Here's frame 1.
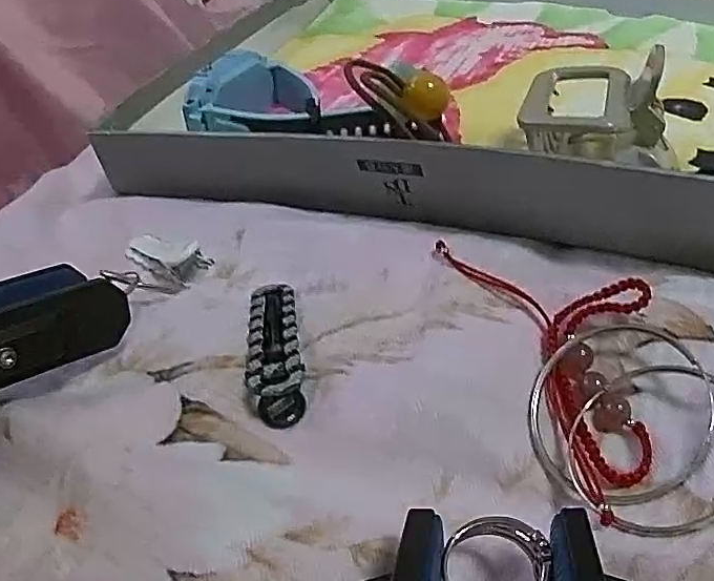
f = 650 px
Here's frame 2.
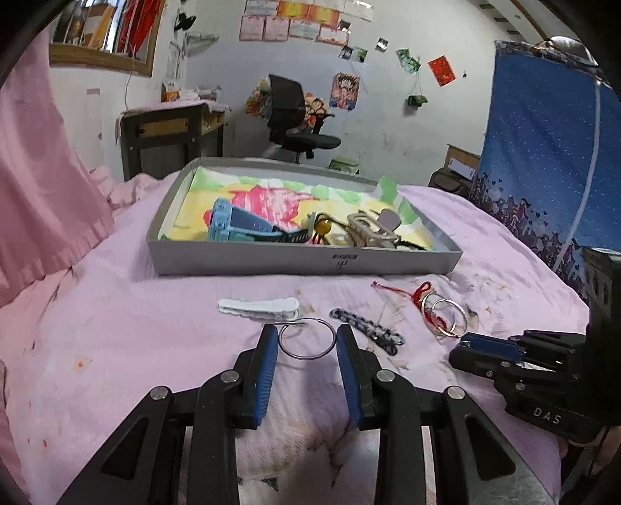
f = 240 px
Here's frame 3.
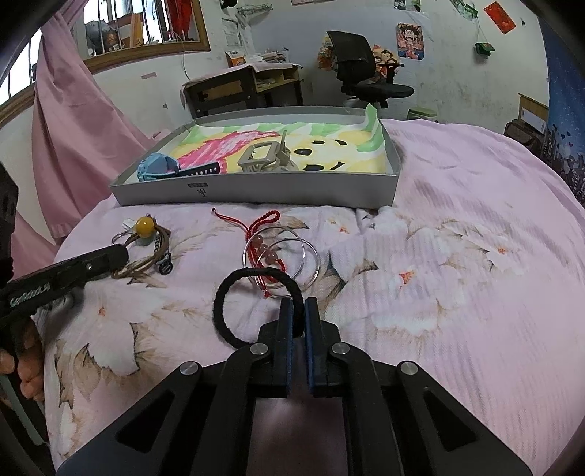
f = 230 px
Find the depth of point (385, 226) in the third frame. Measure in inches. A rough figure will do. 6
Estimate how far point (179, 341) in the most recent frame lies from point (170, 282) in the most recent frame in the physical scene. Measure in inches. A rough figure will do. 2
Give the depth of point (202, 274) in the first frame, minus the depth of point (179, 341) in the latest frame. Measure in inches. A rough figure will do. 4
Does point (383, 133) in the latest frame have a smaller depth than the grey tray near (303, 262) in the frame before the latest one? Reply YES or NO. NO
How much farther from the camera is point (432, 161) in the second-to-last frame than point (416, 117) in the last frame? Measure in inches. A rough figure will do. 33
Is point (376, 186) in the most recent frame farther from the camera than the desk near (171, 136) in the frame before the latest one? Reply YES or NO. NO
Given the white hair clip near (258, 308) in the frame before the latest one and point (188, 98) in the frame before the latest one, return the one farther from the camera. point (188, 98) in the frame before the latest one
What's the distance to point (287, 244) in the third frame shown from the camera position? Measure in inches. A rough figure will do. 6
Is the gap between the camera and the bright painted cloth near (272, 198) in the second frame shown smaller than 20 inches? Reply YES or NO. YES
